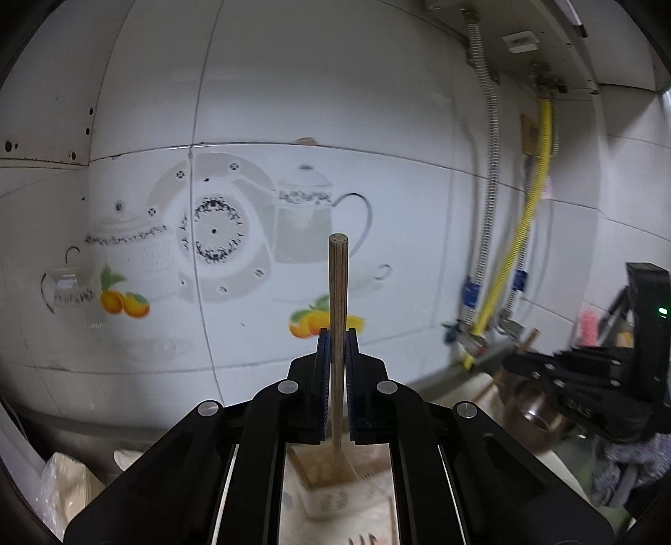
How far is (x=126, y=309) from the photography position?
0.692ft

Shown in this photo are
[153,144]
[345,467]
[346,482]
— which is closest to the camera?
[153,144]

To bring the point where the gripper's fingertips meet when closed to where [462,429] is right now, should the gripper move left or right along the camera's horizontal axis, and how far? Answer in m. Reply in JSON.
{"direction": "right", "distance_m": 0.033}

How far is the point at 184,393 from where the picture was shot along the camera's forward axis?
0.866 feet

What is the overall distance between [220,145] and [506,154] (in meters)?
0.463

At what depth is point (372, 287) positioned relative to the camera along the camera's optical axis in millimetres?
326

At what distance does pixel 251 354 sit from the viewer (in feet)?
0.943

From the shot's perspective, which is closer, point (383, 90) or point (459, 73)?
point (383, 90)

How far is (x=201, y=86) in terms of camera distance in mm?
181

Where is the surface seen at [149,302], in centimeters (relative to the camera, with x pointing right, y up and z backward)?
(-20.2, -3.4, -22.1)

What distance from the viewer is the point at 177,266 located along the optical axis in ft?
0.740

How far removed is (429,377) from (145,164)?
21.01 inches

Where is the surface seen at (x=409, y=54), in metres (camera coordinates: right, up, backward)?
(0.098, 0.294, -0.249)

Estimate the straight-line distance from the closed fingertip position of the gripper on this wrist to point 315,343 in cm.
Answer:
19.7

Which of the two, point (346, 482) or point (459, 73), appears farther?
point (459, 73)

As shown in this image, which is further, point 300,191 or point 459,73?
point 459,73

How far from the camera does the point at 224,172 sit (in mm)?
220

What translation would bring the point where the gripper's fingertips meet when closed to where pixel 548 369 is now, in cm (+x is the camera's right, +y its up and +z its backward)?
(16.2, -4.1, -0.7)

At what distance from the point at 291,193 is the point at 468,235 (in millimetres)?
284

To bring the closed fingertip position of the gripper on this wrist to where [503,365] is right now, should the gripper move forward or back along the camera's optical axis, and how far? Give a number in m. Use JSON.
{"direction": "forward", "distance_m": 0.052}

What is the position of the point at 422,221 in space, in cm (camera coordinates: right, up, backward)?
(11.2, 6.5, -32.8)

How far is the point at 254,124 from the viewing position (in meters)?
0.216

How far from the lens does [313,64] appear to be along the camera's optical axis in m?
0.215

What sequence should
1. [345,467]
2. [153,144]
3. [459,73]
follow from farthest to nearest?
1. [459,73]
2. [345,467]
3. [153,144]

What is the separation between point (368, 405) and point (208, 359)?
0.262 m

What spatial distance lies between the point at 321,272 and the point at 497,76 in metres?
0.494

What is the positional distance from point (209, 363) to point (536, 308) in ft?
2.194
